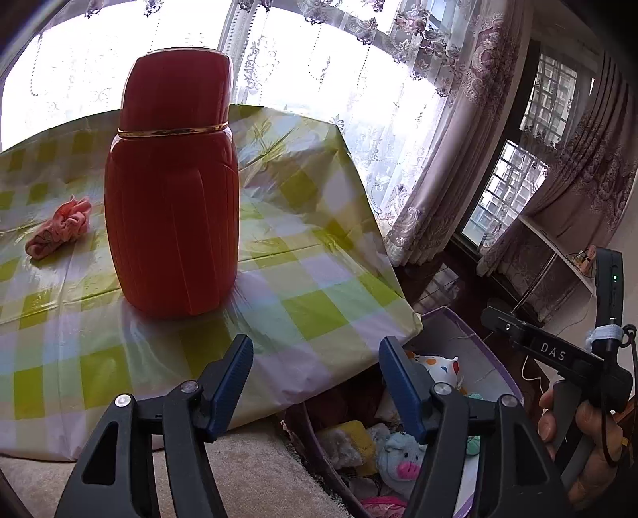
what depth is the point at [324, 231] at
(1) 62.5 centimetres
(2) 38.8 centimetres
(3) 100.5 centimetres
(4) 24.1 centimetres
2
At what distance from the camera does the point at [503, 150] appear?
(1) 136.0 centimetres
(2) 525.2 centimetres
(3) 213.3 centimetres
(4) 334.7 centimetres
1
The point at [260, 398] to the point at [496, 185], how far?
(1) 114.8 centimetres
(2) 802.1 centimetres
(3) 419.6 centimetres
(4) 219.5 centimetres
4
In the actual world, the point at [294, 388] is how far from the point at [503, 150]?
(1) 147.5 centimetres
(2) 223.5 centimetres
2
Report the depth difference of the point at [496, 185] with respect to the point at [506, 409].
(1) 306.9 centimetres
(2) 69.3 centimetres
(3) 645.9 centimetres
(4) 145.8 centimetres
4
